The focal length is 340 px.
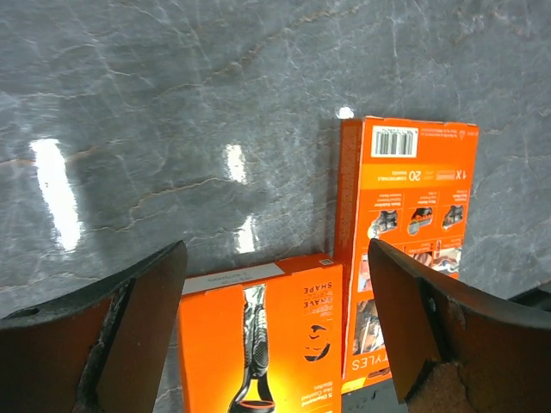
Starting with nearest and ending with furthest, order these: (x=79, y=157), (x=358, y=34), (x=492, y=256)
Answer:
(x=79, y=157) → (x=358, y=34) → (x=492, y=256)

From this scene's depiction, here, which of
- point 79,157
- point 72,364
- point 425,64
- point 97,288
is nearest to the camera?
point 72,364

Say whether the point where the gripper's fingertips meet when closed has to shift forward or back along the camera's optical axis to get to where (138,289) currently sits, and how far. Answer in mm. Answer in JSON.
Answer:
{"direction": "back", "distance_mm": 51}

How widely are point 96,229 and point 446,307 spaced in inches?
6.34

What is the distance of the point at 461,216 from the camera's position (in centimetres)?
24.1

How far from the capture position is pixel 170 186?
181 millimetres

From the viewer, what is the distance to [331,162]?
21.8 cm

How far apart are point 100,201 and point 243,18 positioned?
121 mm

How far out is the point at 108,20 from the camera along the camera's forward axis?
0.507 feet

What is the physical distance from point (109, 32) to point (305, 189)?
0.132m

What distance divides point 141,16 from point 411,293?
16.9cm

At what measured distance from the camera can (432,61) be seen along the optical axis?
0.235 m

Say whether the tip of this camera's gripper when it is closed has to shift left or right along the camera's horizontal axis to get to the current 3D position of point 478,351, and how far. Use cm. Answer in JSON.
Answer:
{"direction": "right", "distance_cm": 4.2}

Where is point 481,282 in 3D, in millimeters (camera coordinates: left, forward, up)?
(-185, 308, -69)

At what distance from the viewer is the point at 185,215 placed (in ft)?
0.613

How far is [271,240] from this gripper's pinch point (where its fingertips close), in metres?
0.062

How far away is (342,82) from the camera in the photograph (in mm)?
210

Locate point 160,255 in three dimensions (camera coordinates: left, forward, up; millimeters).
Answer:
(44, 124, -17)

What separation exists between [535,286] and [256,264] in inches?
12.39

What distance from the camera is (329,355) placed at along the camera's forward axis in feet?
0.713

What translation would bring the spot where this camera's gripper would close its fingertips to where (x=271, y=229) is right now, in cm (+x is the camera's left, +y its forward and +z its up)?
(0.4, 6.1, 0.5)

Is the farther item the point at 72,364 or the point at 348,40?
the point at 348,40

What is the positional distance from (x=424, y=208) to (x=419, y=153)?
38 mm

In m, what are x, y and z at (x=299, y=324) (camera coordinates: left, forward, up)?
(-0.011, 0.204, -0.071)

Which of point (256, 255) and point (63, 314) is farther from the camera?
point (256, 255)

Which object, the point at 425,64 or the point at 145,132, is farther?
the point at 425,64

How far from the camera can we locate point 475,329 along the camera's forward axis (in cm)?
6.8
